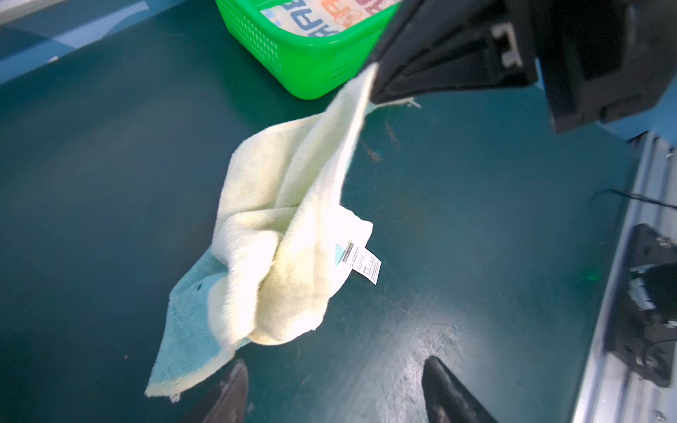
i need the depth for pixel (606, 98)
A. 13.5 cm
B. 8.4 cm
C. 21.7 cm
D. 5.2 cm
B

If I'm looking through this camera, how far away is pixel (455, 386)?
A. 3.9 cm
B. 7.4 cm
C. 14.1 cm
B

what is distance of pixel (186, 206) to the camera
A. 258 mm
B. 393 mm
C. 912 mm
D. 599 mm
A

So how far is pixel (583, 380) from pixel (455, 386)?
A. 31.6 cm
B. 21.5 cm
A

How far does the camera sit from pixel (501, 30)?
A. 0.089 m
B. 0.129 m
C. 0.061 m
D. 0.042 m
A

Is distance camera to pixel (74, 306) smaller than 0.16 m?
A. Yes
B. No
B

